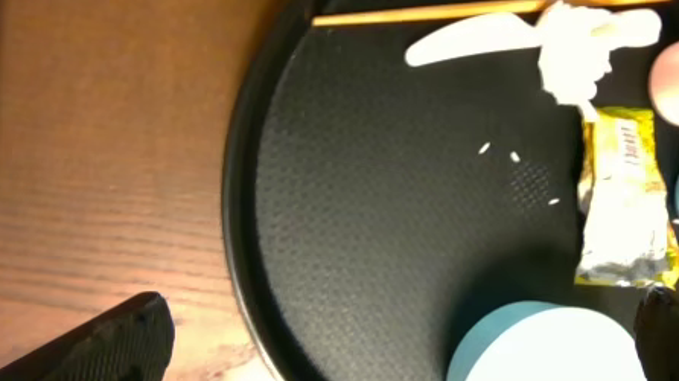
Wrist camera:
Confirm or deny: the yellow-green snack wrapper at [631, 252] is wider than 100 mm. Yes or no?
No
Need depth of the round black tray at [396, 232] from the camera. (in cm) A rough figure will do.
29 cm
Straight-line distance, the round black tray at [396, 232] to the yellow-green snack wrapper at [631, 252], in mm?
145 mm
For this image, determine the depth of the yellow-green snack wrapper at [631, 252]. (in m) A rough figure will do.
0.30 m
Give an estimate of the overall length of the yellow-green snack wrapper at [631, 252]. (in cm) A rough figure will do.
11 cm
